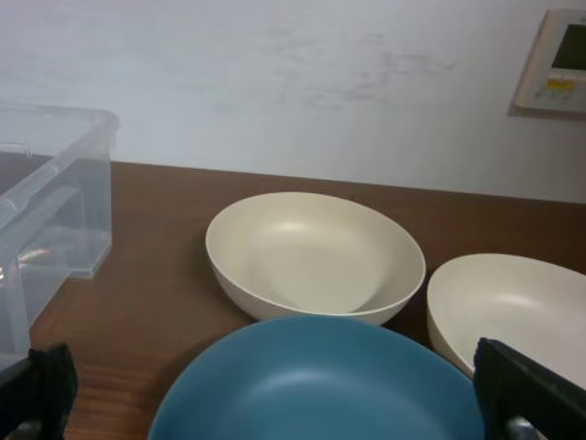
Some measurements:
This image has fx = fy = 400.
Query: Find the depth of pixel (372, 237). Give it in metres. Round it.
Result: About 0.44 m
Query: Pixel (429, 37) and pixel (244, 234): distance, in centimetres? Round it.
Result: About 37 cm
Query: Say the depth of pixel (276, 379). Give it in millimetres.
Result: About 272 mm
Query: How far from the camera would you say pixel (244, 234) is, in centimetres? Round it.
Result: About 42 cm
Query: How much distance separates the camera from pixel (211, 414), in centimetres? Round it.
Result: About 24 cm
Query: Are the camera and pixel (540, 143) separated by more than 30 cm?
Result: Yes
